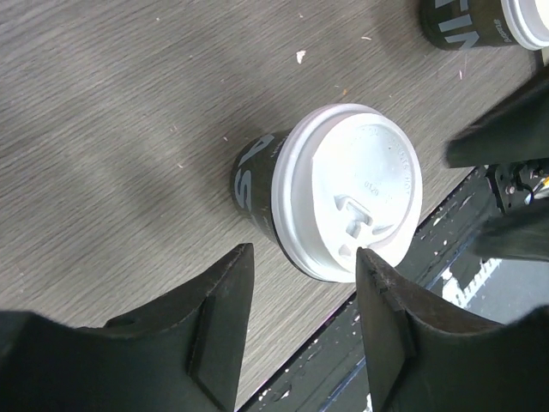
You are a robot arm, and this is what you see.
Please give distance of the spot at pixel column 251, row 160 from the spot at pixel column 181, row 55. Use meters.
0.079
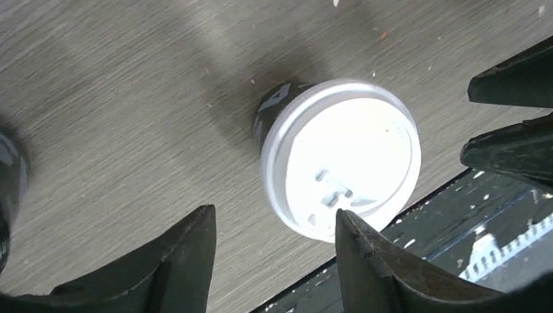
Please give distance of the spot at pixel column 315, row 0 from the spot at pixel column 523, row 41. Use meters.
0.192
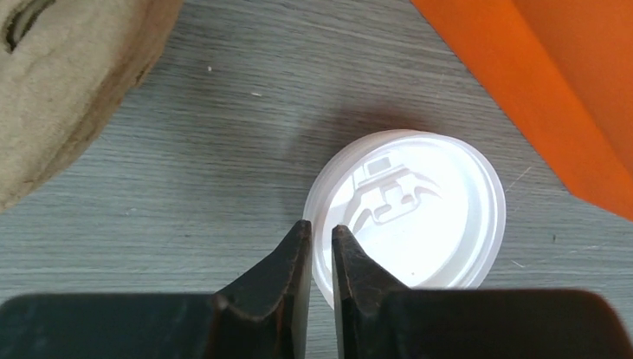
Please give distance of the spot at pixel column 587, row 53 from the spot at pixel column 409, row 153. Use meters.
0.072
